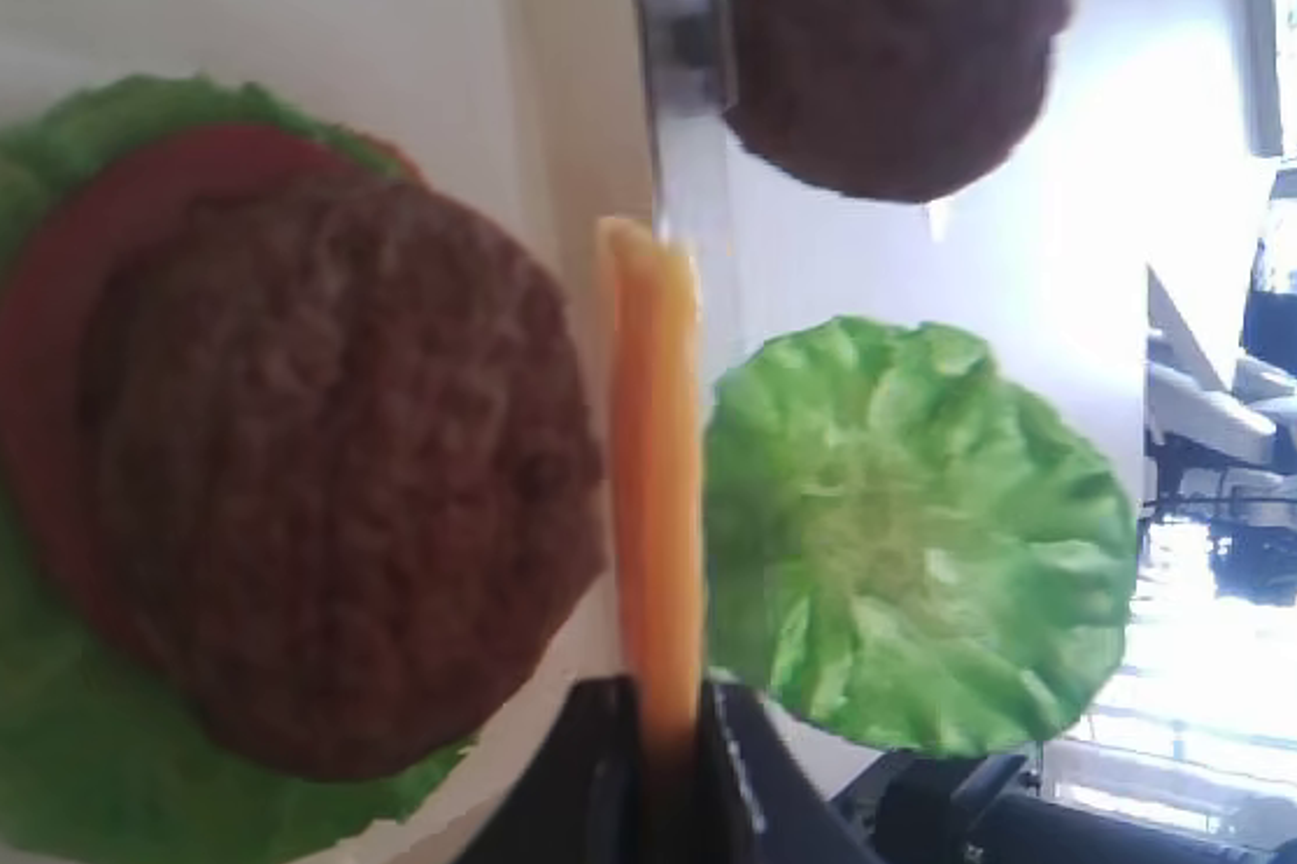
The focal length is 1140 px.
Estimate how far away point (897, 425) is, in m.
0.282
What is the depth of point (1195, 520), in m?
1.320
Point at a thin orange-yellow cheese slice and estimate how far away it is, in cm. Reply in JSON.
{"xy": [669, 278], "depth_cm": 10.5}
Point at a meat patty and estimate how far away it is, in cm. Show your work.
Pixel: (343, 457)
Opposite edges: (278, 194), (412, 763)
Apparent size = sqrt((412 - 278)^2 + (763 - 194)^2) = 585 px
Physical size: about 8.5 cm
Distance from the camera = focal length * physical size / apparent size = 1140 * 8.5 / 585 = 16.6 cm
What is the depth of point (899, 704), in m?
0.303
